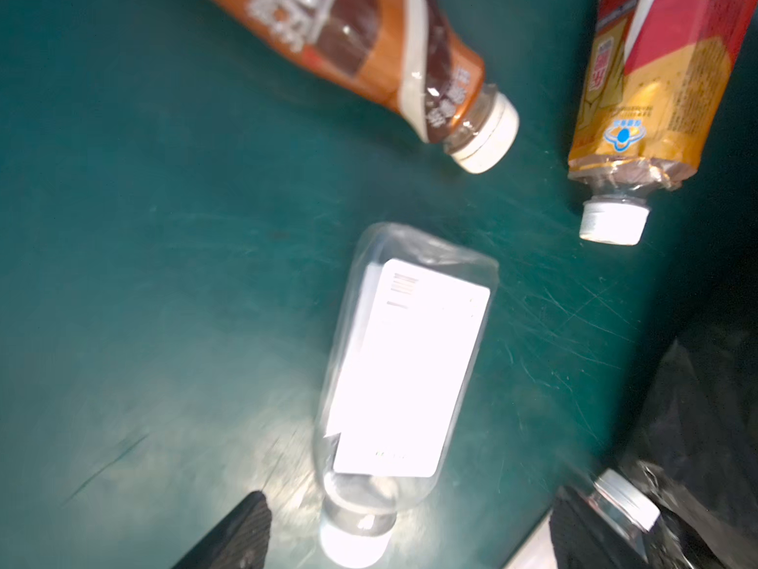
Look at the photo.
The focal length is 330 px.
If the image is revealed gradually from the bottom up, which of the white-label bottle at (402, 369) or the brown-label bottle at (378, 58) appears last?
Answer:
the brown-label bottle
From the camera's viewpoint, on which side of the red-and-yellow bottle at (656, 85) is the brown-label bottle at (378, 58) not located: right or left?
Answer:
right
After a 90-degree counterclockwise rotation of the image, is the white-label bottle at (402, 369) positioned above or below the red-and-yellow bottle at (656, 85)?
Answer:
below
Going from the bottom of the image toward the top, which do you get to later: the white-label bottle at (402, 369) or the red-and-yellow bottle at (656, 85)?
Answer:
the red-and-yellow bottle
